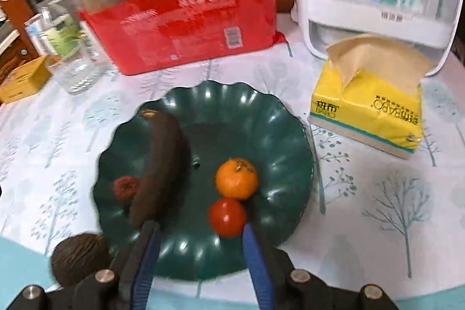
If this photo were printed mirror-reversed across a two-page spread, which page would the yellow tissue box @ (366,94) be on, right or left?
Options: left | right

left

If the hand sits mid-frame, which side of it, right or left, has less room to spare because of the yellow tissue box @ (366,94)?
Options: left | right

right

